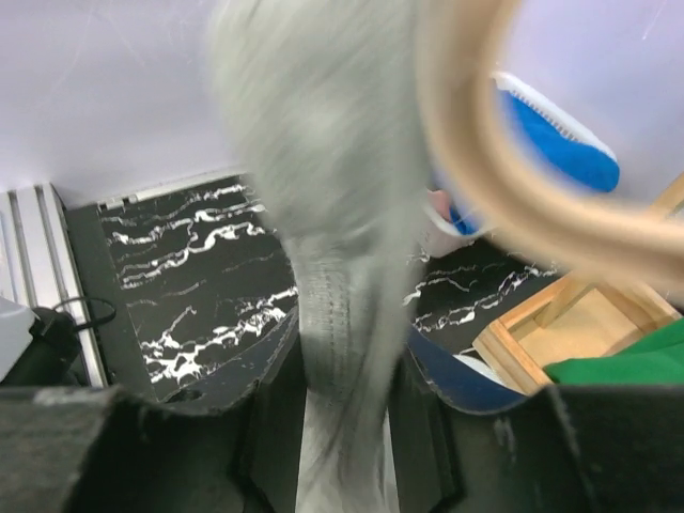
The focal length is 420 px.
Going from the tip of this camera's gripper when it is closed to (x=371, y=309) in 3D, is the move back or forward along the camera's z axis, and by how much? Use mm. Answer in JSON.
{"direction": "back", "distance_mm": 39}

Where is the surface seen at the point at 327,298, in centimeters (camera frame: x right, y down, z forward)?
(-0.5, 1.0, 11.2)

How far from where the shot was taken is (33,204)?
0.532m

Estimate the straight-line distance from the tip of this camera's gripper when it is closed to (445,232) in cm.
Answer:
35.1

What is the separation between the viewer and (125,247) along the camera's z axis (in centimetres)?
51.8

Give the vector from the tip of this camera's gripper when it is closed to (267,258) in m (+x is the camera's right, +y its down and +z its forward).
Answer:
(-0.099, -0.023, 0.391)

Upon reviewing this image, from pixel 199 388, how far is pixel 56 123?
57.1 cm

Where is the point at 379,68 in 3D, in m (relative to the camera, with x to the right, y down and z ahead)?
(0.007, -0.038, 0.083)

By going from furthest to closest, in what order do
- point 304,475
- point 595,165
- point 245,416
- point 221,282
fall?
point 595,165
point 221,282
point 304,475
point 245,416

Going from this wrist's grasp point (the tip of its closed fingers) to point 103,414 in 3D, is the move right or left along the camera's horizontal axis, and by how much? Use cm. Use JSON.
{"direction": "left", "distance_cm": 1.8}

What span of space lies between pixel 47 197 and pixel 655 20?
0.820m

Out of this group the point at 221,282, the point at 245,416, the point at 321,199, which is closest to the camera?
the point at 245,416

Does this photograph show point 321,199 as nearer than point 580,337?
Yes

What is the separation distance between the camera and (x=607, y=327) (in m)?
0.545

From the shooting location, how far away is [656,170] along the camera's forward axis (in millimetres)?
588

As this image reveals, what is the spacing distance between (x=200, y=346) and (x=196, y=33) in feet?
1.233

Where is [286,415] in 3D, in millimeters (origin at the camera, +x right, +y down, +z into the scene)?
(-15, 39, 104)

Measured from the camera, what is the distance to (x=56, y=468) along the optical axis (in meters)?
0.030

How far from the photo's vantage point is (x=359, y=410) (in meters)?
0.124

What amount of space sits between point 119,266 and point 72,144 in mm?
179

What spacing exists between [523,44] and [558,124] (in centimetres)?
15.9

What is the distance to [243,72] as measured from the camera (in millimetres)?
87

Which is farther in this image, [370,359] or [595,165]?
[595,165]

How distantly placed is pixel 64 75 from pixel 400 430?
0.559 metres

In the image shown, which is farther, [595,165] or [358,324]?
[595,165]

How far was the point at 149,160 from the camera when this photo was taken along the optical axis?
0.605m

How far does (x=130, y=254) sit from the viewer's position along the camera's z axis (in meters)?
0.513
